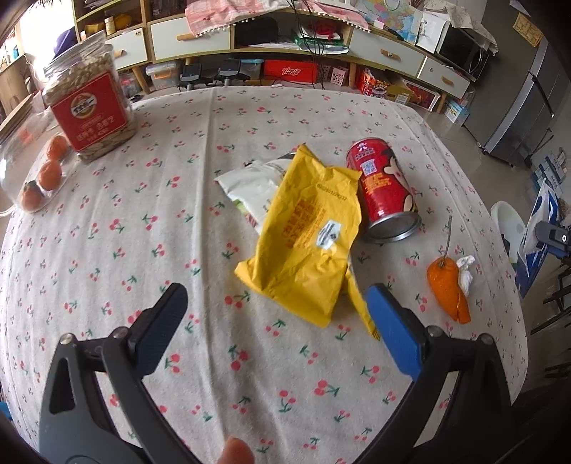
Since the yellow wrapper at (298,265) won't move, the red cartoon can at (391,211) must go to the left in the image to meet it.
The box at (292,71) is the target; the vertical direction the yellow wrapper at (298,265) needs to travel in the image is up.
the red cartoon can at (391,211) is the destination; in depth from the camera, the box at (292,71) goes closer
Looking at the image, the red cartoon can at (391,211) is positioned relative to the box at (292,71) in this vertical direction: down.
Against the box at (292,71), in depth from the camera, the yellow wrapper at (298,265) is closer.
